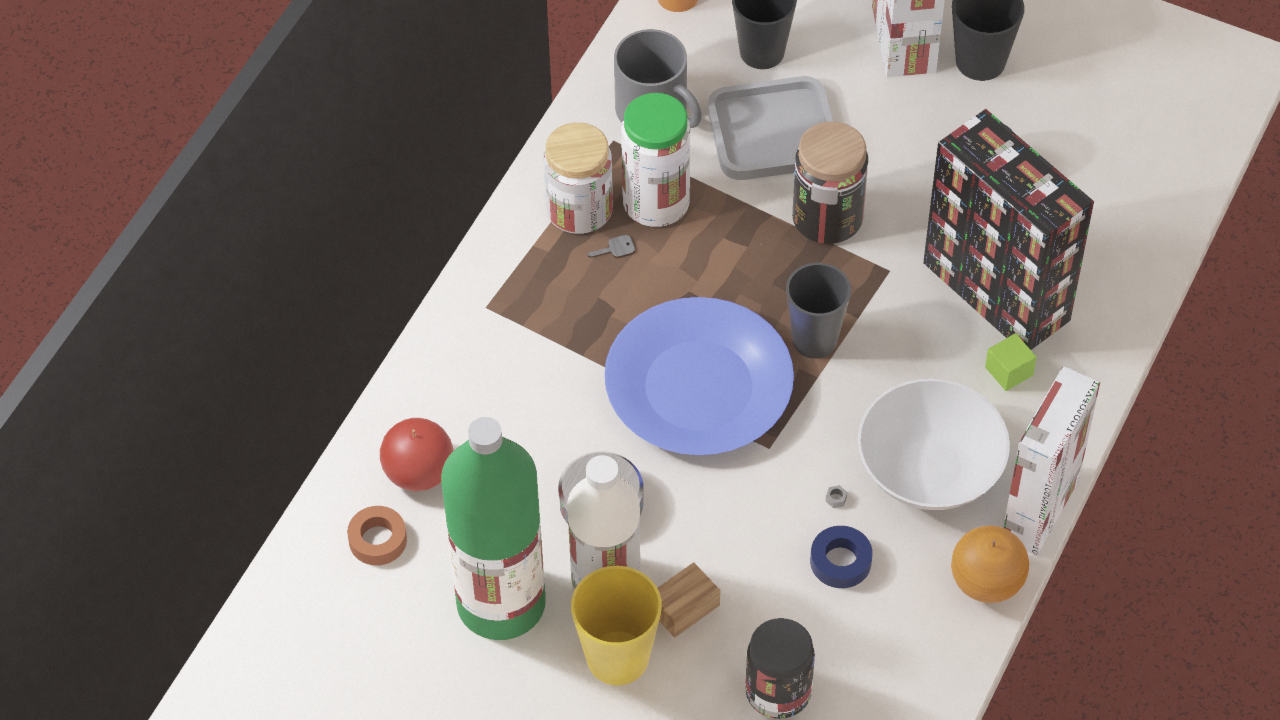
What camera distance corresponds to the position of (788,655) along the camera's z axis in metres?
2.778

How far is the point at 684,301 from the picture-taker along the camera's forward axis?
10.142 ft

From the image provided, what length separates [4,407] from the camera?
9.581 feet

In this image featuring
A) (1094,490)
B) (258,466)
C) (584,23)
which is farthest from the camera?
(584,23)

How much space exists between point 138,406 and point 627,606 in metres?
0.646

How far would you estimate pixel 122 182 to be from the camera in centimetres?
437.2

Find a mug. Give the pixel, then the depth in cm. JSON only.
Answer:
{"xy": [652, 70], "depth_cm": 327.1}

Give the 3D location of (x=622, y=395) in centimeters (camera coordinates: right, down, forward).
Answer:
(-1.8, 3.6, 303.5)

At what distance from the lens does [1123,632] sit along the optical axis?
3942 mm

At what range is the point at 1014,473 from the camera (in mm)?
2850

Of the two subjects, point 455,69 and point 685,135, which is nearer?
point 685,135

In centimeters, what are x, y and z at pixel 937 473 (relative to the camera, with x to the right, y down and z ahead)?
(30.0, 11.4, 299.5)

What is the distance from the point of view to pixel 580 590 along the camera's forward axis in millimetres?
2814

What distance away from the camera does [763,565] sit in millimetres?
2942

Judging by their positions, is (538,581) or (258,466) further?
(258,466)

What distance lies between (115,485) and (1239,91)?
1.301m

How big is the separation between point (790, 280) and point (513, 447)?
44.4 centimetres

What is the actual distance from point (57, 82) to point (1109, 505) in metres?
1.692
